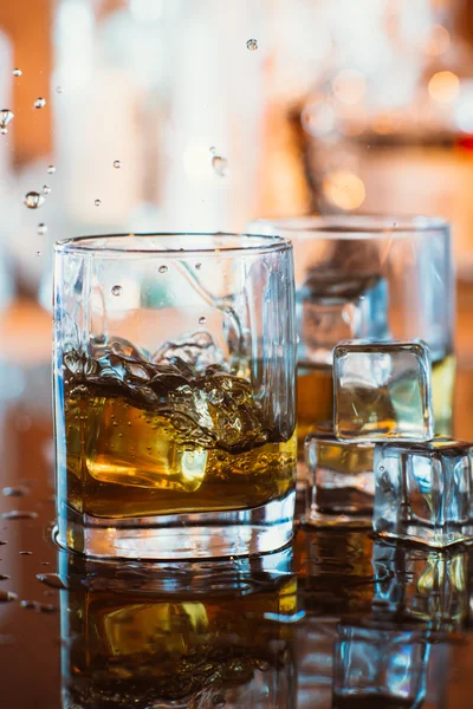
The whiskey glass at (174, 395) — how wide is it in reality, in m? 0.072m.
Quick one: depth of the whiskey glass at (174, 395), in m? 0.527m.
